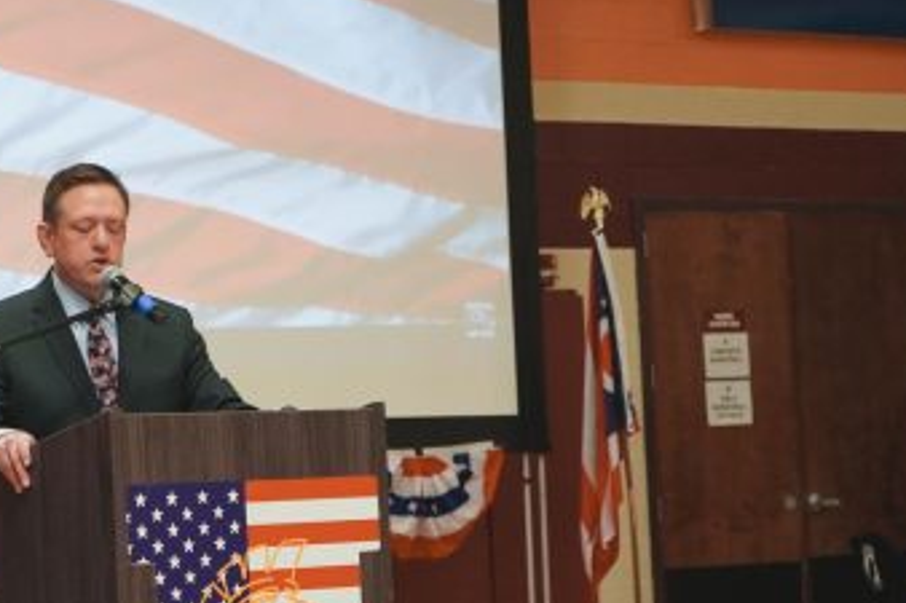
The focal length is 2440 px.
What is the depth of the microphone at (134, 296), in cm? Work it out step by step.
Edge pixels: (104, 273), (160, 316)
Actual span across the line of sight ≈ 9.9 cm
Span in pixels = √((160 - 104)² + (316 - 273)²) = 71 px
Depth = focal length × actual span / span in pixels = 2440 × 9.9 / 71 = 340.2 cm
